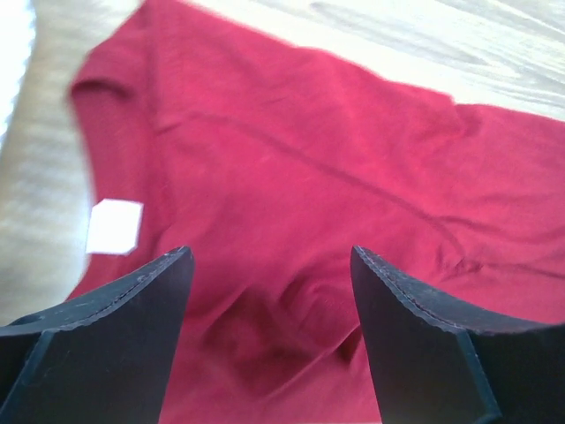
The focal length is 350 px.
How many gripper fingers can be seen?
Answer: There are two gripper fingers.
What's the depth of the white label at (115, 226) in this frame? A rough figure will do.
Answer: 7 in
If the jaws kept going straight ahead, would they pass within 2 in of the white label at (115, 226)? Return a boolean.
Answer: False
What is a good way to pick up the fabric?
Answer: Pinch a raised fold and lift gently.
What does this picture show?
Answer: A red cloth with a small white tag lies on a pale wood-grain surface, with dark gripper fingers reaching in from below.
